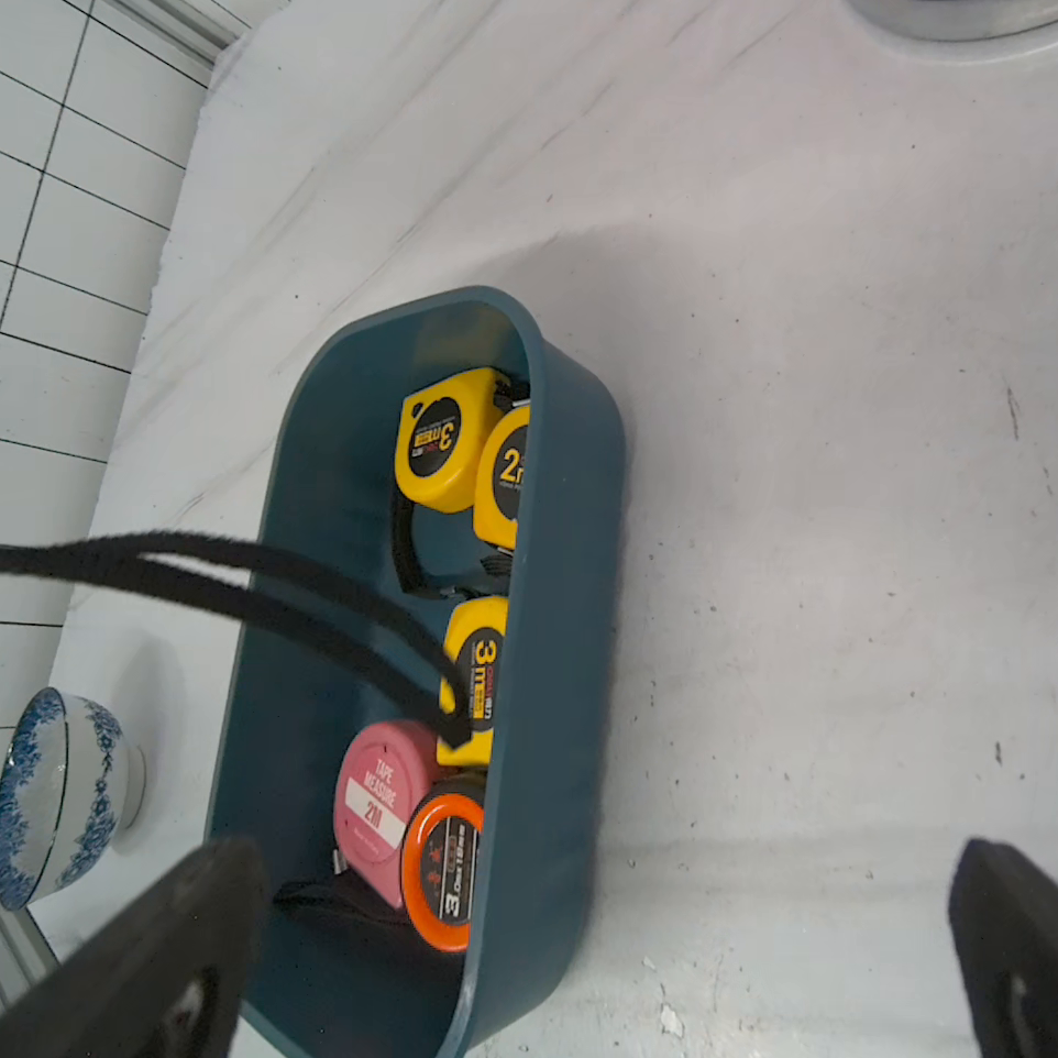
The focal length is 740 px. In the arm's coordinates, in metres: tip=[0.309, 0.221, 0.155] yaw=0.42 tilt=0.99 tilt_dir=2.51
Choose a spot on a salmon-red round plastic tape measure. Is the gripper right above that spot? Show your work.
Salmon-red round plastic tape measure: at (439, 867)
Where the gripper would land: (923, 818)
Gap right in the image ≈ -0.152 m
Gap up in the image ≈ -0.019 m
Image right, in the arm's axes = (cos(yaw), sin(yaw)) = (cos(0.42), sin(0.42)) = (0.913, 0.408)
Image up, in the arm's axes = (-sin(yaw), cos(yaw)) = (-0.408, 0.913)
Move = gap right * image right + gap up * image up = -0.152 * (0.913, 0.408) + (-0.019) * (-0.408, 0.913) = (-0.131, -0.079) m
Target = tip + move = (0.309, 0.221) + (-0.131, -0.079) = (0.178, 0.142) m
Length of the move = sqrt((-0.131)^2 + (-0.079)^2) = 0.153 m
Lined up (within 0.02 m)? 0.153 >= 0.02, so no
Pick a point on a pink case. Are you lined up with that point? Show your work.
Pink case: at (387, 771)
Where the gripper would land: (923, 818)
Gap right in the image ≈ -0.202 m
Gap up in the image ≈ 0.008 m
Image right, in the arm's axes = (cos(yaw), sin(yaw)) = (cos(0.42), sin(0.42)) = (0.913, 0.408)
Image up, in the arm's axes = (-sin(yaw), cos(yaw)) = (-0.408, 0.913)
Move = gap right * image right + gap up * image up = -0.202 * (0.913, 0.408) + 0.008 * (-0.408, 0.913) = (-0.188, -0.075) m
Target = tip + move = (0.309, 0.221) + (-0.188, -0.075) = (0.121, 0.146) m
Length of the move = sqrt((-0.188)^2 + (-0.075)^2) = 0.202 m
Lined up (within 0.02 m)? 0.202 >= 0.02, so no
